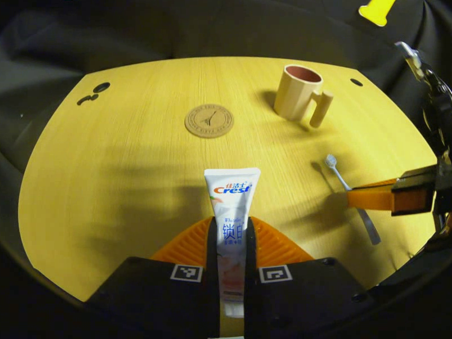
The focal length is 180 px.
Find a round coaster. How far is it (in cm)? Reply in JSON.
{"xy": [208, 121], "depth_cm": 31.8}
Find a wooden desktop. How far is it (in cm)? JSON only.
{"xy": [127, 171], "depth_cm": 23.7}
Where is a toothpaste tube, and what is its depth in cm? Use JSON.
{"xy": [231, 216], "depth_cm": 13.0}
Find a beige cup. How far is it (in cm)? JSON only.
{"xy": [296, 94], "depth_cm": 29.1}
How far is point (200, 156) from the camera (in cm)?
27.0
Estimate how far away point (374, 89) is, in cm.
54.3
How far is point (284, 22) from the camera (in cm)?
39.2
